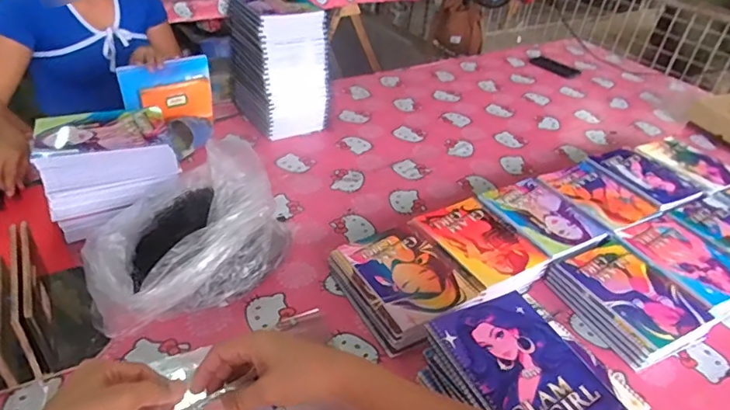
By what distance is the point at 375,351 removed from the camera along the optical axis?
2.487 feet

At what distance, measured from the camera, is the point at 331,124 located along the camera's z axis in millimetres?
1312

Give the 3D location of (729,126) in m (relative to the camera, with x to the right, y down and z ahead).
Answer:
(1.069, -0.231, 1.493)

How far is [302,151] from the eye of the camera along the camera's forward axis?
3.937ft

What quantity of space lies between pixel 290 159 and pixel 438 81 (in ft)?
2.348

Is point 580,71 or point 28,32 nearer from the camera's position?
point 28,32

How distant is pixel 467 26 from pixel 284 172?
1.825 m

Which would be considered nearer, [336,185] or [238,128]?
[336,185]

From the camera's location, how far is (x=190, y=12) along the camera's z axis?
2181 millimetres

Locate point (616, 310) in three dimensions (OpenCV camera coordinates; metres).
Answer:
(0.396, 0.166, 0.803)

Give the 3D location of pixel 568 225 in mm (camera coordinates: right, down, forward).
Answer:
(388, 39, 969)

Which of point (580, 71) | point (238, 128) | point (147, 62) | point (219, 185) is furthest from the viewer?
point (580, 71)

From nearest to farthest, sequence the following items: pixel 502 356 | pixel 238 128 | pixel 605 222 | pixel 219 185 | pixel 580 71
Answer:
pixel 502 356 → pixel 219 185 → pixel 605 222 → pixel 238 128 → pixel 580 71

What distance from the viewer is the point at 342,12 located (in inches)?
104.67

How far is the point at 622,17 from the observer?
6.615 feet

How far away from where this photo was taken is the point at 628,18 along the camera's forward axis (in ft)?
6.556

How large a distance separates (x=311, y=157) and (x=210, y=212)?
0.433 metres

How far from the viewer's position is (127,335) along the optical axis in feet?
2.332

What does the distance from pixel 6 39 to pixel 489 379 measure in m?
1.245

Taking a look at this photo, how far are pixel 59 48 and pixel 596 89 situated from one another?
1.580 m

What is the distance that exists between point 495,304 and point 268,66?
73.5 cm

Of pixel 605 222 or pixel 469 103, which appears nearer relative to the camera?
pixel 605 222

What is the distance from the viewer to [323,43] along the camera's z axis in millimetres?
1165
